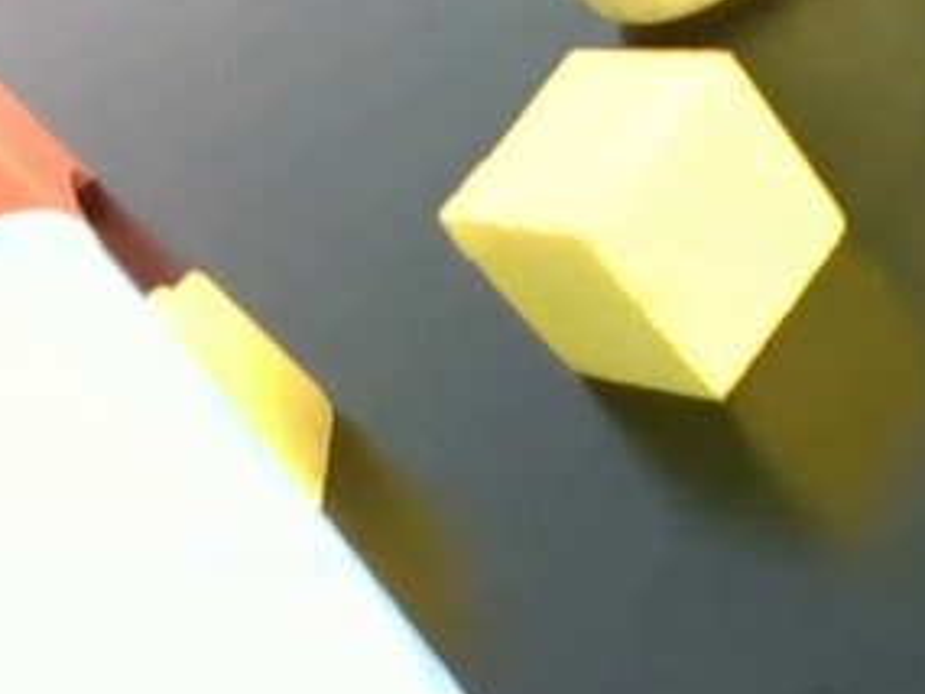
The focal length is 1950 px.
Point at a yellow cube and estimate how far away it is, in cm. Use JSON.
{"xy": [644, 215], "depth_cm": 22.9}
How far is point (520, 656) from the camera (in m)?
0.233
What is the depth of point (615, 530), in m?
0.240
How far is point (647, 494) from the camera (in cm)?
24.0
